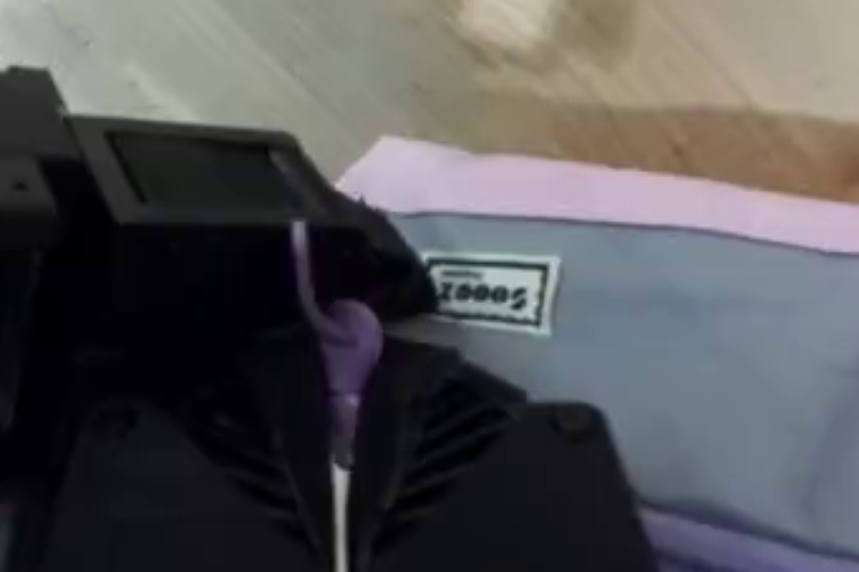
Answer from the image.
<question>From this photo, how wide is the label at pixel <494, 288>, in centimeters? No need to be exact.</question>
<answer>About 2 centimeters.</answer>
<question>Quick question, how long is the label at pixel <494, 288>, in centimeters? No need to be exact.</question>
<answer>About 3 centimeters.</answer>
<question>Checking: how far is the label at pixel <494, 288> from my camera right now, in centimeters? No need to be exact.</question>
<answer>About 23 centimeters.</answer>
